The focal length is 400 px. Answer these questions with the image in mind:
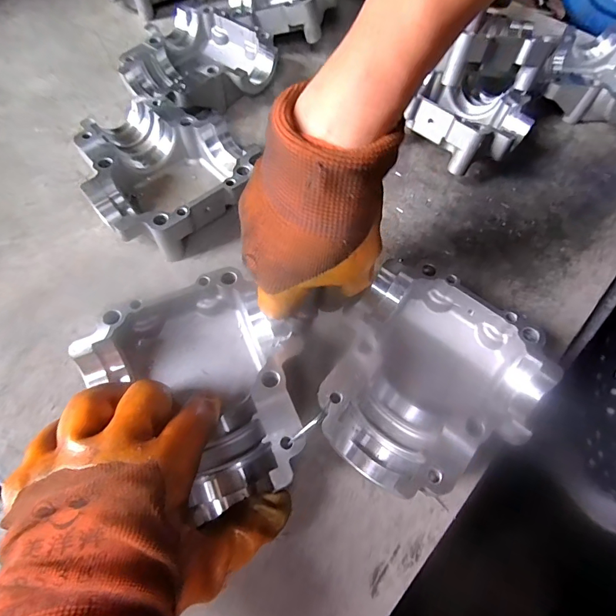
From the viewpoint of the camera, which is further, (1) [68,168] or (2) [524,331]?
(1) [68,168]

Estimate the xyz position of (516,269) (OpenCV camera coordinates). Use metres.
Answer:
(0.183, -0.034, 0.355)

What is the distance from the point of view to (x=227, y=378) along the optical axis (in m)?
0.29

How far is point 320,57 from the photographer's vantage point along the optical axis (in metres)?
0.49

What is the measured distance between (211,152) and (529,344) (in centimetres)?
30.4

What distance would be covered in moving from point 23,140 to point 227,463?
1.270ft

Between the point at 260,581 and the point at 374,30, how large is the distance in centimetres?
28.9

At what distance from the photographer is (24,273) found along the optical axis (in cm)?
32.8

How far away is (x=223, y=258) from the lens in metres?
0.34

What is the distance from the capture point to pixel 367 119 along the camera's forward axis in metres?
0.18

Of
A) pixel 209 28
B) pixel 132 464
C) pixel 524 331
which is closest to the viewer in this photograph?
pixel 132 464

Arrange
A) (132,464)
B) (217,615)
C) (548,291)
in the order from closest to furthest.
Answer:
(132,464), (217,615), (548,291)

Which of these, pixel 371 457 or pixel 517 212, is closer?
pixel 371 457

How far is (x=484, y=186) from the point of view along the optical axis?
0.39 m

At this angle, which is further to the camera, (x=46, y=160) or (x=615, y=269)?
(x=46, y=160)

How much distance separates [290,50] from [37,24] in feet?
1.03

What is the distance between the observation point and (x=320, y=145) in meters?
0.18

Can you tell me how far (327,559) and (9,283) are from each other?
0.31m

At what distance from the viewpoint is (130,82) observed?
0.40 m

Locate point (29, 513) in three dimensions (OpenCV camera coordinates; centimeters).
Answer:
(-12.3, 9.1, 17.8)

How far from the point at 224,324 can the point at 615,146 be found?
443 mm

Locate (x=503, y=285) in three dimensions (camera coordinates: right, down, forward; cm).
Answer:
(16.7, -1.9, 34.7)

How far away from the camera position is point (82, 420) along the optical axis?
0.663ft
